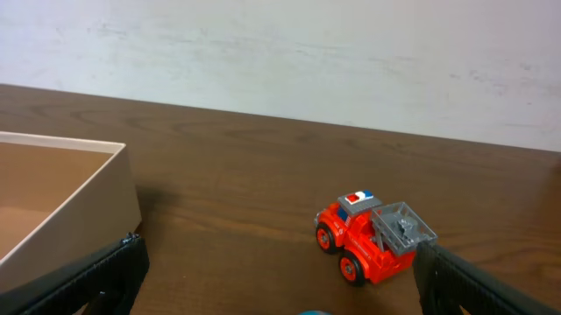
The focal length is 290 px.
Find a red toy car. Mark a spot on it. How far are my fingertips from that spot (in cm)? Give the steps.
Where the fingertips would meet: pixel (277, 260), depth ≈ 9.5 cm
Red toy car: pixel (379, 231), depth ≈ 25.0 cm
Ahead = object depth - fingertip depth = 25.0 - 9.5 = 15.5 cm
Right of the fingertips ≈ 8.9 cm
Down from the fingertips ≈ 3.1 cm
Straight-line distance = √(ahead² + right² + down²) = √(15.5² + 8.9² + 3.1²) = 18.1 cm
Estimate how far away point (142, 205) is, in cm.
35.0
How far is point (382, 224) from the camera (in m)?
0.246
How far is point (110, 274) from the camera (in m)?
0.078
